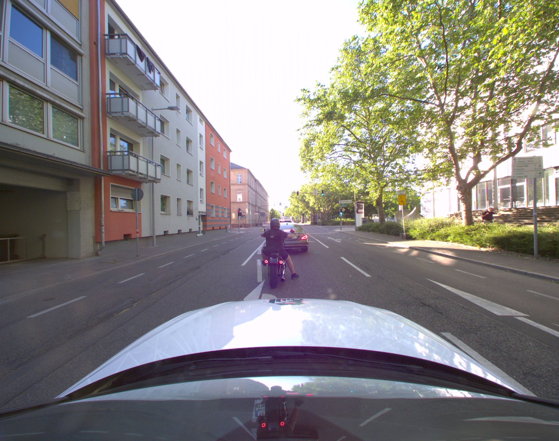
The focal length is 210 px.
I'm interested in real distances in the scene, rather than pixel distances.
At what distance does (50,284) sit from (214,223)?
62.3 ft

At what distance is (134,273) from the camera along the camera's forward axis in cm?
670

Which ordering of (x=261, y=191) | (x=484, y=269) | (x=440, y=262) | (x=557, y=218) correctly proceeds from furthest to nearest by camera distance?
1. (x=261, y=191)
2. (x=557, y=218)
3. (x=440, y=262)
4. (x=484, y=269)

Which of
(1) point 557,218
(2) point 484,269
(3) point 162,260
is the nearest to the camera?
(2) point 484,269

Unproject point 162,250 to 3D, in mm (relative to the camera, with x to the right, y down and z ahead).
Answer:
(-6634, 1719, 11455)

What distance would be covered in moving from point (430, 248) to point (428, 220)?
4592 mm

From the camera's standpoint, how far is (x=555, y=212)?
12.9 meters

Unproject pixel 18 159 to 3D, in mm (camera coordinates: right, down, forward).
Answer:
(-8401, -1865, 6619)

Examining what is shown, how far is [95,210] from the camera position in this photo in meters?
9.51

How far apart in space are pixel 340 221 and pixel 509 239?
139 feet

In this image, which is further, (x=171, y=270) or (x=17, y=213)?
(x=17, y=213)

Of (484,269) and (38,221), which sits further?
(38,221)

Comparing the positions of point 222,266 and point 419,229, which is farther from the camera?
point 419,229

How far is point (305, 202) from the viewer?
70892 mm

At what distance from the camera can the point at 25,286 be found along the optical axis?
542cm

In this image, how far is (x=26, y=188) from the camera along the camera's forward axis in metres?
9.10

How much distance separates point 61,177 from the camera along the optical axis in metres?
8.67

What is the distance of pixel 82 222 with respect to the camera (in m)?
8.96

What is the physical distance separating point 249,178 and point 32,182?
146 ft

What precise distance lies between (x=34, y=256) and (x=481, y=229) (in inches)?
798

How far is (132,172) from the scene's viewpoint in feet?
34.1

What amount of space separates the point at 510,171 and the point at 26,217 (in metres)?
19.1

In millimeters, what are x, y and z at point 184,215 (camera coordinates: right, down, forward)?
(-8267, -351, 17386)
